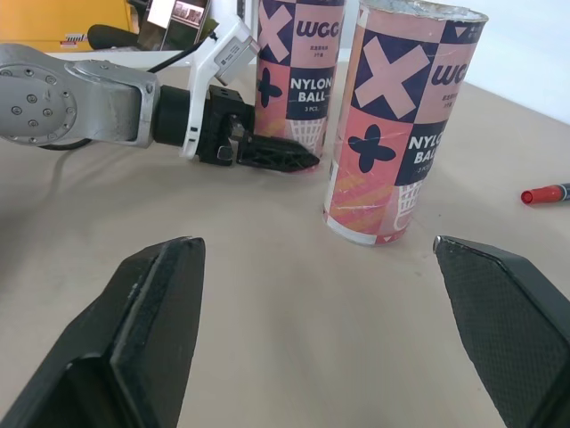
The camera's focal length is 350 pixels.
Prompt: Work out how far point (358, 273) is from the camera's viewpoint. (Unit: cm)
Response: 23 cm

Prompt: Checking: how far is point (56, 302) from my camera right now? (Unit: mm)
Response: 197 mm

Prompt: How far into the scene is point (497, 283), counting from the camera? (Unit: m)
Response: 0.07 m

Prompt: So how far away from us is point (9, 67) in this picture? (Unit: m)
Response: 0.22 m

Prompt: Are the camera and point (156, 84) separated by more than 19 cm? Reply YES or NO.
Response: YES

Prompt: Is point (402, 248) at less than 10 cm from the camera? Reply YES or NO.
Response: NO

